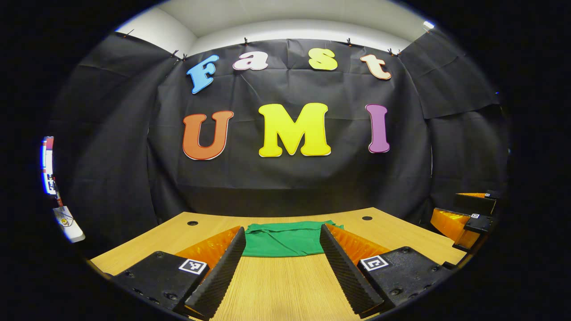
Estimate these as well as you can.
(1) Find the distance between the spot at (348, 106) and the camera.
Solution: around 68.5cm
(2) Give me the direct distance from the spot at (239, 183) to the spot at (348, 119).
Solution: around 68.1cm
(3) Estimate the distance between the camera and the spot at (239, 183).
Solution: around 66.5cm
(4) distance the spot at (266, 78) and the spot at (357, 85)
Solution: around 55.5cm
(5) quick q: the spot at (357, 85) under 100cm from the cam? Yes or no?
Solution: yes
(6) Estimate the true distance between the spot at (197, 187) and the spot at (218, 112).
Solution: around 46.9cm
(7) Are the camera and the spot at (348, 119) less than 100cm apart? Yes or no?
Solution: yes
